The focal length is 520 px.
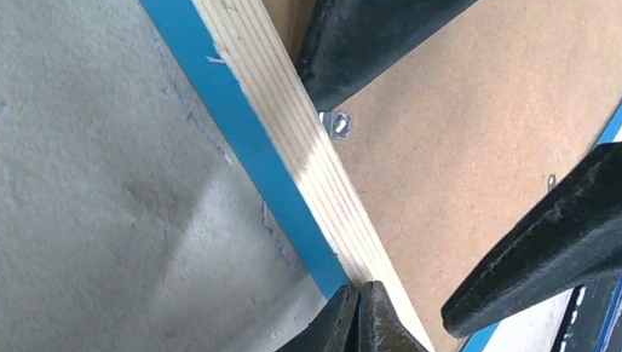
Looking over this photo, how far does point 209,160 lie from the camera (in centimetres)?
13.3

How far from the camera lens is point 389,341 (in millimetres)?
96

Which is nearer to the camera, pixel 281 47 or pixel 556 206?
pixel 556 206

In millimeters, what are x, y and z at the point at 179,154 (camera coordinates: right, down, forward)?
(-30, -5, 128)

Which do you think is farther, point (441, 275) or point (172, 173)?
point (441, 275)

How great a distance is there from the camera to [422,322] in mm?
197

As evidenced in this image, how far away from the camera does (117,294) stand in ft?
0.404

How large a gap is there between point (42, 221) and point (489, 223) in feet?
0.556

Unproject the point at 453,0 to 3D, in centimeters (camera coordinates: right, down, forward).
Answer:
(3.6, -4.4, 12.8)

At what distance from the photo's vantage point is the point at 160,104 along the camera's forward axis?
12.4 centimetres

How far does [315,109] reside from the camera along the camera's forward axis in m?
0.129

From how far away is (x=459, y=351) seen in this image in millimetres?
219

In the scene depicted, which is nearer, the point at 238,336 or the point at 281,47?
the point at 281,47

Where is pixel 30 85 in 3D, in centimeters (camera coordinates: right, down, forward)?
(-5.2, -1.7, 10.8)

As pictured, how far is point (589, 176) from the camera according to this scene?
67mm

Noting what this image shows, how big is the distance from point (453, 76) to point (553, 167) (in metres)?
0.100

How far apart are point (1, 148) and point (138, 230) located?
0.031 meters

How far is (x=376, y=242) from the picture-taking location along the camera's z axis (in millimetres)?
146

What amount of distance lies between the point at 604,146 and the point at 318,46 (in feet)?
0.233

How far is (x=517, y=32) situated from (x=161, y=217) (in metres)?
0.162

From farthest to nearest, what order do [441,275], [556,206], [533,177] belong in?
[533,177]
[441,275]
[556,206]

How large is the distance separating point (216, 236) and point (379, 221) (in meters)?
0.060

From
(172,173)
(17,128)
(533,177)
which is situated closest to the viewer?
(17,128)
